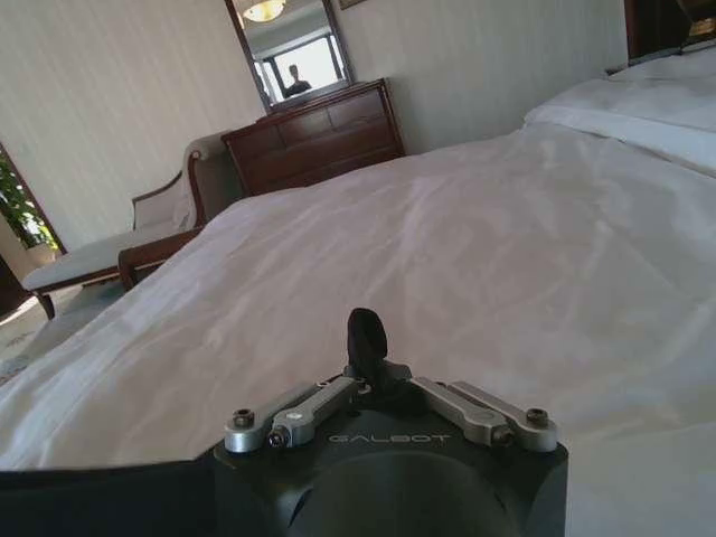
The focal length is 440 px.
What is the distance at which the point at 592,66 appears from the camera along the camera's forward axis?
292.8cm

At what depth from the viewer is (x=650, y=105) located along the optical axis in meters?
0.732

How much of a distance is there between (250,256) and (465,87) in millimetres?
2757

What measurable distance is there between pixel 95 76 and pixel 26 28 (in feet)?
1.911

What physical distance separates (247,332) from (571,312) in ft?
1.237

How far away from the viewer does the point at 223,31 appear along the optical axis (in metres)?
3.140

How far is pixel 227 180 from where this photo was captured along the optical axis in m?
3.239

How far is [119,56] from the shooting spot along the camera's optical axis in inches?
130.11

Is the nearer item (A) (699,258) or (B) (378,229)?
(A) (699,258)

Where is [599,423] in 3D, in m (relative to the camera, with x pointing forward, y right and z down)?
(0.283, 0.160, 0.099)

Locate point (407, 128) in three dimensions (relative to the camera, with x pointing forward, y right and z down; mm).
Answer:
(3249, 405, -1071)

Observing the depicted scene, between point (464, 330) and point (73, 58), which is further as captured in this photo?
point (73, 58)

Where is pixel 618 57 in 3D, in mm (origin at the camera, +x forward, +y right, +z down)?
(2883, 1760, -1428)

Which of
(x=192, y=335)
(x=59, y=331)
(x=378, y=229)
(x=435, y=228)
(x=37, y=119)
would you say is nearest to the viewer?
(x=192, y=335)

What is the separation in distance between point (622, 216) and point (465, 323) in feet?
0.856

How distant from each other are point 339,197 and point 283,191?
0.518m

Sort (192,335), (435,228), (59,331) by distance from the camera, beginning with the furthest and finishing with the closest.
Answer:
(59,331), (435,228), (192,335)

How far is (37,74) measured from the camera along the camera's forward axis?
11.292 ft

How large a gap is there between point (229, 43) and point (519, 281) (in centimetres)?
335.3

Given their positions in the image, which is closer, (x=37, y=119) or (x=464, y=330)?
(x=464, y=330)

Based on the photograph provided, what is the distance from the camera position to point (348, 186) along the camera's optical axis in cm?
119.0

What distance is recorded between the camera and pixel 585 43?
9.444 feet

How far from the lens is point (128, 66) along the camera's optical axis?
3.328 meters
